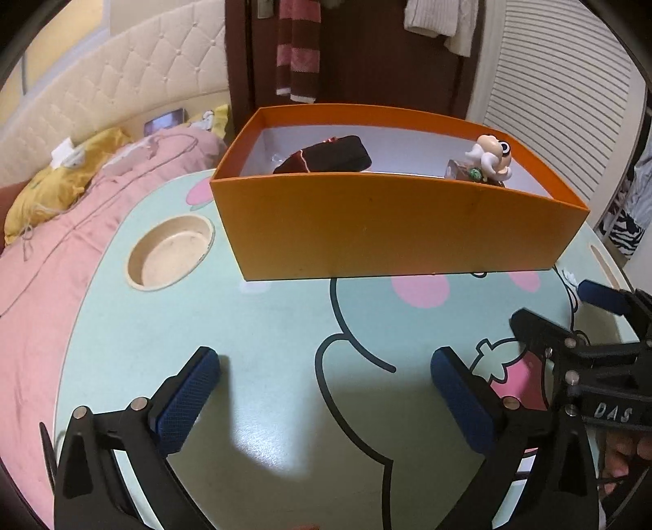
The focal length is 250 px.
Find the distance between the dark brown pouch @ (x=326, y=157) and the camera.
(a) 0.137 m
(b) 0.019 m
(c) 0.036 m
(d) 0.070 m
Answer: (a) 0.137 m
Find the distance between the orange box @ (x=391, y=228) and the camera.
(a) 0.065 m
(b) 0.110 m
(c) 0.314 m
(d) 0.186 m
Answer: (b) 0.110 m
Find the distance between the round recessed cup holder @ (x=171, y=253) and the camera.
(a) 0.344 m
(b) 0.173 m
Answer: (b) 0.173 m
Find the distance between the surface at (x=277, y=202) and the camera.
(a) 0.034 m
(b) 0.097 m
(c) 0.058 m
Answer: (b) 0.097 m
